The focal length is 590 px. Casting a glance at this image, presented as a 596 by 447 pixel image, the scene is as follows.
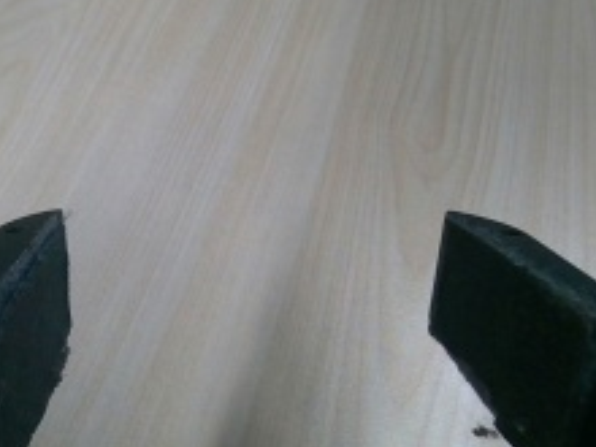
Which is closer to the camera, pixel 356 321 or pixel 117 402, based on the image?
pixel 117 402

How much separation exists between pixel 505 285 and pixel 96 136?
0.159 metres

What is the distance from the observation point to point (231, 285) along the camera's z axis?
0.181m

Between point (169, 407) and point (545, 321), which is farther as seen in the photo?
point (169, 407)

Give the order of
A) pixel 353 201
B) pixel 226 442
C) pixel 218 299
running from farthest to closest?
pixel 353 201
pixel 218 299
pixel 226 442

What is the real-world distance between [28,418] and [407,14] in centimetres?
23.5

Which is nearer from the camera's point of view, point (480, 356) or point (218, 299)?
point (480, 356)

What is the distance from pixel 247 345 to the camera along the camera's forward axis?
0.562 ft

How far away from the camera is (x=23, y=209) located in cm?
18.6

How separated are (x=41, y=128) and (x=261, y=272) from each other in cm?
9.9

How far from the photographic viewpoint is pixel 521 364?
90 mm

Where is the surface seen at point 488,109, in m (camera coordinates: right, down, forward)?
(0.071, -0.043, 0.237)

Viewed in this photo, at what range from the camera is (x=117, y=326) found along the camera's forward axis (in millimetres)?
168

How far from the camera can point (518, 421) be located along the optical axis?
0.298 ft

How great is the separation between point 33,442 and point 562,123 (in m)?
0.212

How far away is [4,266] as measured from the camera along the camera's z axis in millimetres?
77

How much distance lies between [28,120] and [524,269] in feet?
0.598

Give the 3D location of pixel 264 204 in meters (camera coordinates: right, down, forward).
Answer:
(-0.012, -0.006, 0.199)

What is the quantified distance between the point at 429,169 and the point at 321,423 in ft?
0.326

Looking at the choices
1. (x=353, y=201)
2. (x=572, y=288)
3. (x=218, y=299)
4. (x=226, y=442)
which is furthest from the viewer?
(x=353, y=201)

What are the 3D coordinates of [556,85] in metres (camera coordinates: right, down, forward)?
(0.099, -0.054, 0.248)

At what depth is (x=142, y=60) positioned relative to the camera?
0.756 feet

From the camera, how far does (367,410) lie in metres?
0.166
